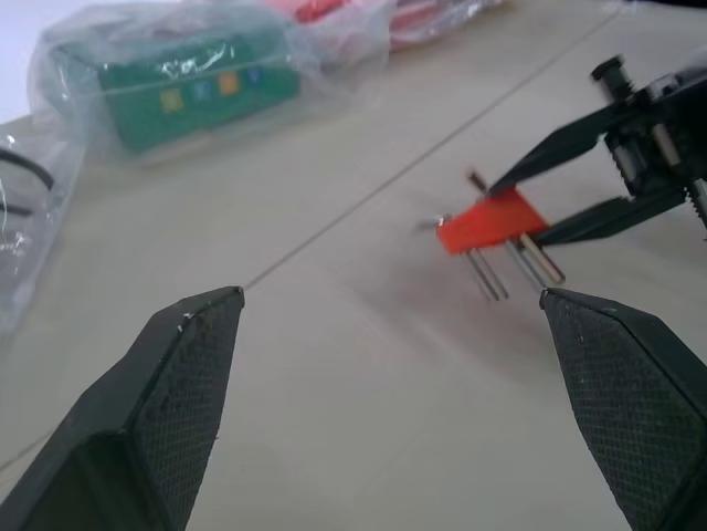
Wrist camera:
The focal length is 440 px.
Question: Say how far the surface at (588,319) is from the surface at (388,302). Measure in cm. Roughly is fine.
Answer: The distance is about 15 centimeters.

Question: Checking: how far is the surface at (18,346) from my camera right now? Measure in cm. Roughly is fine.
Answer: Approximately 23 centimeters.

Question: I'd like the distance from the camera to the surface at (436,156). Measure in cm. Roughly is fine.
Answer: It's about 34 centimeters away.

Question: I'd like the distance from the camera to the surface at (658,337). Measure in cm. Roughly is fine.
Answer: That's 7 centimeters.

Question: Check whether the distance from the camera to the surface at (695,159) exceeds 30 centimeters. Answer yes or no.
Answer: No

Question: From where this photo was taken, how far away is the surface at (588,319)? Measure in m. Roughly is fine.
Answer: 0.08 meters or so.

